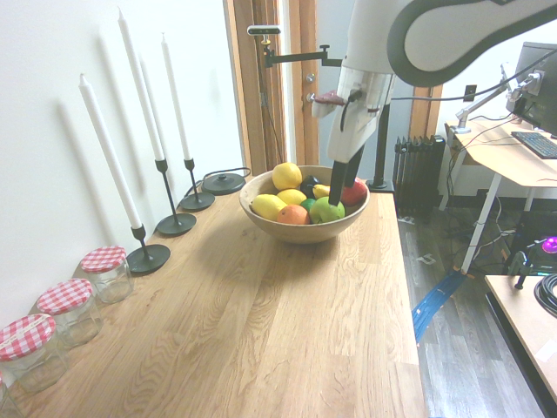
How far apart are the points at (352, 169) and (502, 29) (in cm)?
33.4
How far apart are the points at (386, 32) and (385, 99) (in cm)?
9.5
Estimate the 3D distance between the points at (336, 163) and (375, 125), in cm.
15.0
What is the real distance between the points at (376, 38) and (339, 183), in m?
0.224
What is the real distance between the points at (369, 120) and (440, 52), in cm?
20.7
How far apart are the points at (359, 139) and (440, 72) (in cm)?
17.0
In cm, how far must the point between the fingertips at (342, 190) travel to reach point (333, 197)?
4.9
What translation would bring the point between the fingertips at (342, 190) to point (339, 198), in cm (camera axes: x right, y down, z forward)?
-1.3, 1.8, -4.4
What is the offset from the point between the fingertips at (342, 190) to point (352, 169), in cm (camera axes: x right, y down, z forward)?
2.3, -4.1, 1.6
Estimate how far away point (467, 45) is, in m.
0.379
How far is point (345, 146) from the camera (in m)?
0.508
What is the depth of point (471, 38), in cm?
37.6
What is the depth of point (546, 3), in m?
0.349
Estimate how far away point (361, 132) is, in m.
0.555
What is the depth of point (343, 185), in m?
0.588
